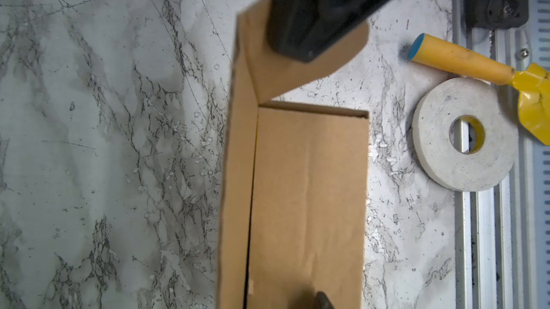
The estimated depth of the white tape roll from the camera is 25.3 cm.
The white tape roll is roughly 11.4 cm across.
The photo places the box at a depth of 9.5 cm.
